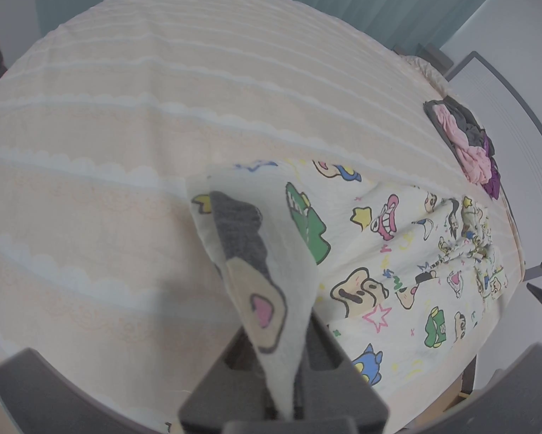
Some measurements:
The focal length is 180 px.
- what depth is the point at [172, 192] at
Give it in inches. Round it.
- 5 in
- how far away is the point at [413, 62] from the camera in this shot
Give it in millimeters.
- 737 mm
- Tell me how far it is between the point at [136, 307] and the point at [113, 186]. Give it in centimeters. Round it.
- 8 cm
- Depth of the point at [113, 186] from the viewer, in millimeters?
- 106 mm
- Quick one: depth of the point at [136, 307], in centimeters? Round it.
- 9 cm
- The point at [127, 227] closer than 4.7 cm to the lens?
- No
